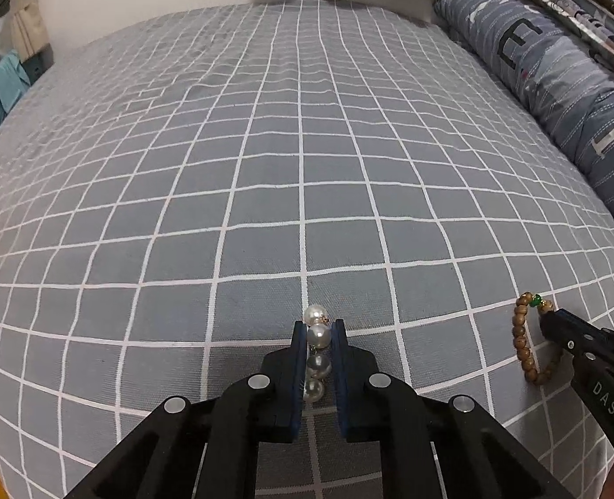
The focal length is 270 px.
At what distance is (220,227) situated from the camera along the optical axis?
0.548 ft

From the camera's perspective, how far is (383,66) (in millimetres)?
397

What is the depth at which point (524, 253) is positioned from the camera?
6.66 inches

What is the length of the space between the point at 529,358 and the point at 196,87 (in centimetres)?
45.3

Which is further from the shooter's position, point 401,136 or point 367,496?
point 401,136

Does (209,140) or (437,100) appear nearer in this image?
(209,140)

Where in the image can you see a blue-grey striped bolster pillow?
(585, 109)

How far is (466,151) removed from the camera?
25.3 centimetres

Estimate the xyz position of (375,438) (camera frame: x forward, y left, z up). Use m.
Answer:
(0.057, -0.018, -0.049)

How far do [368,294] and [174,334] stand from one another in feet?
0.349

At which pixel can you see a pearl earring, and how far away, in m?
[318,336], 0.115 m

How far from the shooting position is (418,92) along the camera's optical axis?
0.342 m

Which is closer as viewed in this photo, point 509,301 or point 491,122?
point 509,301

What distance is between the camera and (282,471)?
8.9 cm

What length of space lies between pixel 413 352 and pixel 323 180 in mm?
134

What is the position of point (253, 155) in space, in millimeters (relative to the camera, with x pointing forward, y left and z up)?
(214, 45, 79)

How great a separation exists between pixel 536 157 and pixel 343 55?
372 mm

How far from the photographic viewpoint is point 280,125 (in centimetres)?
24.6

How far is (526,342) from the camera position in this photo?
0.412 ft

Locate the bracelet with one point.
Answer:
(521, 343)

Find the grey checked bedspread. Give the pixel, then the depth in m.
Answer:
[276, 175], 0.199 m
